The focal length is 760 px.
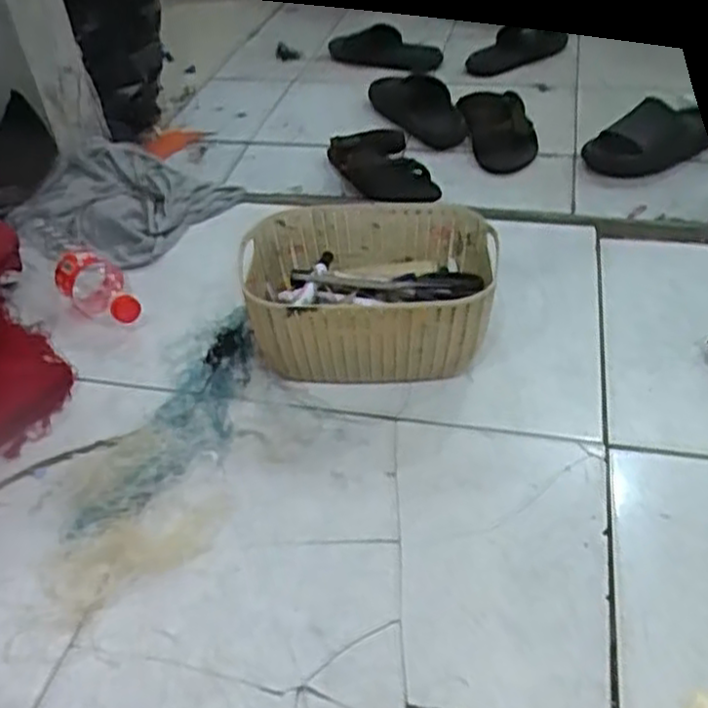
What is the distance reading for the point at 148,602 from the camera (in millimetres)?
599

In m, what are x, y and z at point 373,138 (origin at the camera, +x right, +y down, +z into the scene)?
(0.031, -0.356, 1.253)

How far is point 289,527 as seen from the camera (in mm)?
645

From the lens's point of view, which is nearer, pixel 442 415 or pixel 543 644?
pixel 543 644

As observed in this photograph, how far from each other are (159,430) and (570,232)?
55.4 centimetres

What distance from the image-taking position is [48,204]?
3.472 ft

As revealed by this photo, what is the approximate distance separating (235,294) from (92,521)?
0.303m

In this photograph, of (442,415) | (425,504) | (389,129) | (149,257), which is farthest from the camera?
(389,129)

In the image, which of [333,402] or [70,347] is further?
[70,347]

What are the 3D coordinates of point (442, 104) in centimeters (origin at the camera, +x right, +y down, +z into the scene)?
(15.5, -43.9, 133.3)

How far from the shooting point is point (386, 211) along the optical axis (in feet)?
2.721

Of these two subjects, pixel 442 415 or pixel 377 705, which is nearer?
pixel 377 705

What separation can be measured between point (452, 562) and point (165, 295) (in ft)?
1.577

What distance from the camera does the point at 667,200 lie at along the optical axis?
3.711 ft

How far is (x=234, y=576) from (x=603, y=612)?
0.289 m

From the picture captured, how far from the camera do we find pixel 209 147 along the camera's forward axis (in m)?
1.394

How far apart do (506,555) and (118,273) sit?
0.549 meters

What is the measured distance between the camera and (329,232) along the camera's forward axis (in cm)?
82.1

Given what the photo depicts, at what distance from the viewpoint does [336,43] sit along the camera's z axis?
1578 millimetres

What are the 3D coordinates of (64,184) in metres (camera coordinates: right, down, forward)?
(-0.395, -0.231, 1.035)

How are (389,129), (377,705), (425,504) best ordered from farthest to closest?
1. (389,129)
2. (425,504)
3. (377,705)

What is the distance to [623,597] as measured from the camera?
574 millimetres

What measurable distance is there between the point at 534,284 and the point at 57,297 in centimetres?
56.3
